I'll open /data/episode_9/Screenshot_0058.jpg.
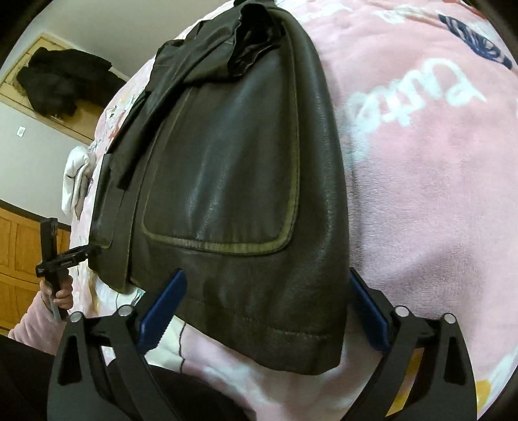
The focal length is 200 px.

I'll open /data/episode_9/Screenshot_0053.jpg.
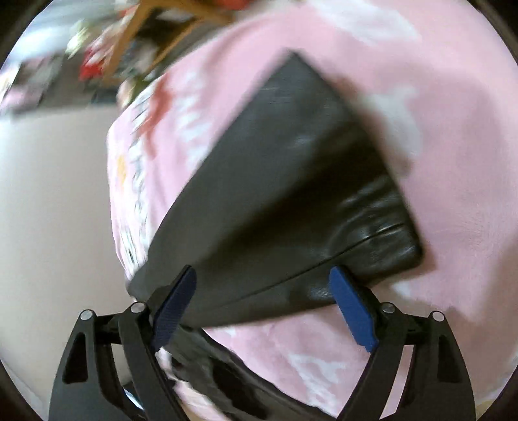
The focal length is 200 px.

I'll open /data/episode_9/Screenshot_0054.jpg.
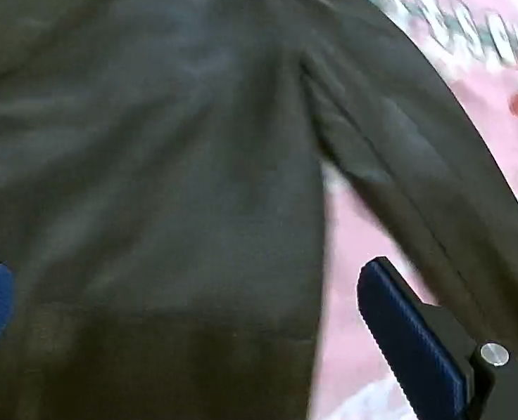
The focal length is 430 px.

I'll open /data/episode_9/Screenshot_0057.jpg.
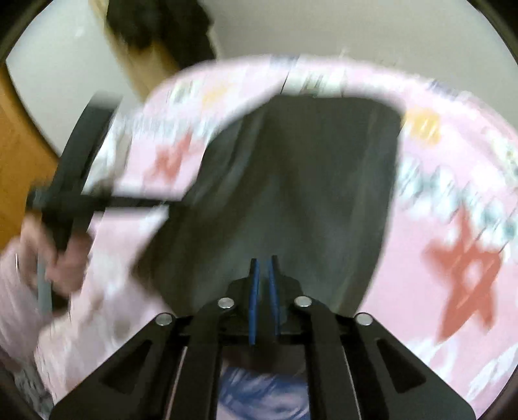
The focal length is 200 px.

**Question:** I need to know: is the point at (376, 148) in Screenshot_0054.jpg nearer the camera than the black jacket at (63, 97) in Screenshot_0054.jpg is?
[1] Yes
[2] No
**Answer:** [2]

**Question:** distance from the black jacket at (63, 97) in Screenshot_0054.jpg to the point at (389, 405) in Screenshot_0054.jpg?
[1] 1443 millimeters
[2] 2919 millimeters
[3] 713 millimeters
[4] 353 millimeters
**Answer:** [4]

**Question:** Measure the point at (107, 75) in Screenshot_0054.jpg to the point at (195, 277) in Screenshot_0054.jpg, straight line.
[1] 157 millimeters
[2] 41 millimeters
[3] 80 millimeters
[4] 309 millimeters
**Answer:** [1]

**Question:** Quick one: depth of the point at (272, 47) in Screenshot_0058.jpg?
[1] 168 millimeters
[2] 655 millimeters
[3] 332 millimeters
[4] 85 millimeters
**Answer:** [1]

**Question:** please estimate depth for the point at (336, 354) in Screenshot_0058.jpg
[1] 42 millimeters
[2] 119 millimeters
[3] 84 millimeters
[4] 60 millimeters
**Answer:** [3]

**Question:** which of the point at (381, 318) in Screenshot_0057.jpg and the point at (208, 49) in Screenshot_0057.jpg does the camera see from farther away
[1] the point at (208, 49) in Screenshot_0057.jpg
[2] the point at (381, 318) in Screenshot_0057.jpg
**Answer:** [1]

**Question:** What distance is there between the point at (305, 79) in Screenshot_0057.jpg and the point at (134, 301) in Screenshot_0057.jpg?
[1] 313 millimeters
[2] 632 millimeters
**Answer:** [2]

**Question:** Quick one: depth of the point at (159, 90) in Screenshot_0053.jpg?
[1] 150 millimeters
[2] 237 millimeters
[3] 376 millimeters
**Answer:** [2]

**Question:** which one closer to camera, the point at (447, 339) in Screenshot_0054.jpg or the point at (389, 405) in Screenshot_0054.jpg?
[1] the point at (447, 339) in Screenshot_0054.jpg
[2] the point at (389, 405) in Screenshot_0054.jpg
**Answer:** [1]

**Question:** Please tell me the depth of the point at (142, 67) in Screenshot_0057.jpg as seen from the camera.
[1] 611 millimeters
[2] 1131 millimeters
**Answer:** [2]

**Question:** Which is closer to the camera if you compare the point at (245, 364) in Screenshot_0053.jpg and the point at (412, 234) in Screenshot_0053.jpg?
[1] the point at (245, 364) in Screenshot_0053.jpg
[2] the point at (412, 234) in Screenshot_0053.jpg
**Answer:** [2]

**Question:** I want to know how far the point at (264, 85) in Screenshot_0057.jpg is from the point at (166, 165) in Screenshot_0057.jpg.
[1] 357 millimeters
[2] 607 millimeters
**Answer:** [1]

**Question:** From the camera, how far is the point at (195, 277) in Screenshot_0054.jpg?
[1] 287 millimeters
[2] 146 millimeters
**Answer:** [1]

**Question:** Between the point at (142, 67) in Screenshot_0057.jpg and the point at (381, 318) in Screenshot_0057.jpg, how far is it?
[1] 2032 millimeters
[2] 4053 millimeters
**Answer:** [1]

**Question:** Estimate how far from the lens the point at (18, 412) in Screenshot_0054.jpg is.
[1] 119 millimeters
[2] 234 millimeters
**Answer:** [2]

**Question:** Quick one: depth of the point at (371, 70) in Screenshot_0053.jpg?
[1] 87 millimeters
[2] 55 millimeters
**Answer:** [1]

